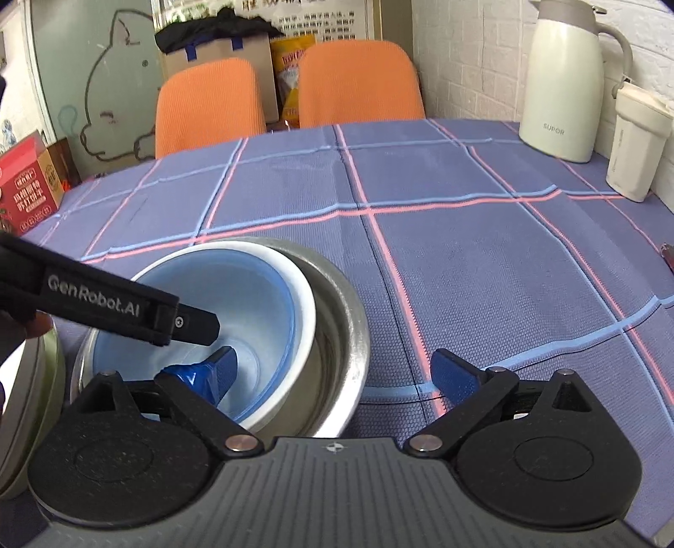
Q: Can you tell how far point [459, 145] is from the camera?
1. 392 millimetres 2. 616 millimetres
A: 1
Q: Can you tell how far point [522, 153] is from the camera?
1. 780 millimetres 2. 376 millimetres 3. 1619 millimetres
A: 2
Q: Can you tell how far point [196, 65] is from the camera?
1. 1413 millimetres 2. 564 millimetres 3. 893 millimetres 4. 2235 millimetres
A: 3
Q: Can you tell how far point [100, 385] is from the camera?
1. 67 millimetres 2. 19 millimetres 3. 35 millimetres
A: 1
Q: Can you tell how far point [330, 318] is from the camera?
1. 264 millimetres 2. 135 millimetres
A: 2
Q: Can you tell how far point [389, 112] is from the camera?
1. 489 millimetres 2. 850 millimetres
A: 2
